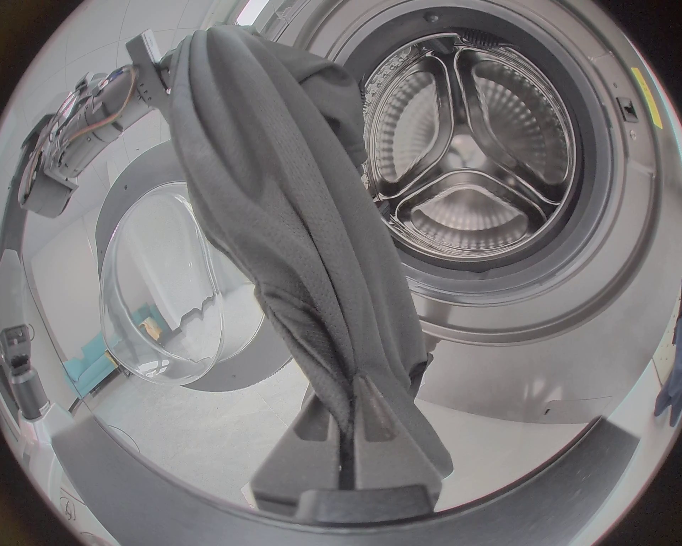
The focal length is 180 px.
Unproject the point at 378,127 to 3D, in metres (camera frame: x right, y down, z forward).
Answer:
(0.096, -0.376, 0.398)

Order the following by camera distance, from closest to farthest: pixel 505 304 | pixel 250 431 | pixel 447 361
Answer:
pixel 505 304, pixel 447 361, pixel 250 431

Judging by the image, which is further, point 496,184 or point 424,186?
point 424,186

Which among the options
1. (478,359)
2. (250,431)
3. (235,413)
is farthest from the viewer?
(235,413)

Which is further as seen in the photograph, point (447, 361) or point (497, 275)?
point (447, 361)

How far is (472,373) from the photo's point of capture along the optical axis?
22.2cm

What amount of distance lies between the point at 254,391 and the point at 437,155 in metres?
0.940

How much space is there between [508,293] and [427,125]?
1.308 feet

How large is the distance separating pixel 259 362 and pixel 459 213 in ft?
1.723

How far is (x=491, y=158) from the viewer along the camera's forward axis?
27.3 centimetres

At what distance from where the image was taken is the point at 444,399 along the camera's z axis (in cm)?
29.8

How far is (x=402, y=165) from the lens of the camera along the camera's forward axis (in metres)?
0.420

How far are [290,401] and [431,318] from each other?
1.720ft

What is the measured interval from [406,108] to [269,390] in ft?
3.136

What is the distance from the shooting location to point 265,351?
0.914ft

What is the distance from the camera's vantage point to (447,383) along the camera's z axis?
0.269 m

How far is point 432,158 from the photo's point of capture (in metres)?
0.355

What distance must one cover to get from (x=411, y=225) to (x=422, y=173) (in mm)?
143

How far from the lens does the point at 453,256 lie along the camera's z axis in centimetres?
24.8

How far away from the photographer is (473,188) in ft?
1.103

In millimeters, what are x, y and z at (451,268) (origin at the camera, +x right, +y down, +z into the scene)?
(154, -6, 235)

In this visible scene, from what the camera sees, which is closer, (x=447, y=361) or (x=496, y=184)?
(x=447, y=361)

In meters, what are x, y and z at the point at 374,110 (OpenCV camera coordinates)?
(0.085, -0.415, 0.375)
